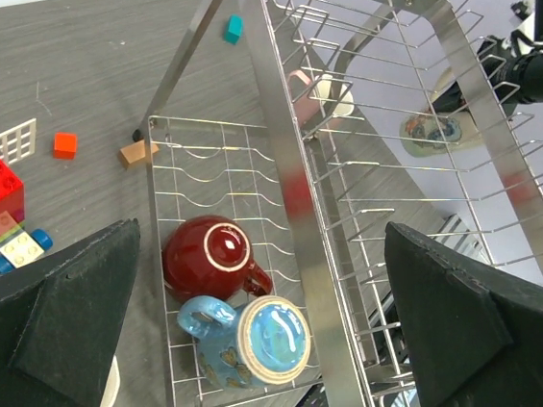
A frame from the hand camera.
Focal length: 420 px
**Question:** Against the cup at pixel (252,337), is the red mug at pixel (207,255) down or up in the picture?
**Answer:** up

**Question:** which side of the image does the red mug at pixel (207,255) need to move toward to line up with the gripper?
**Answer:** right

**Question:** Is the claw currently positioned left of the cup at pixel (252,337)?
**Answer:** no

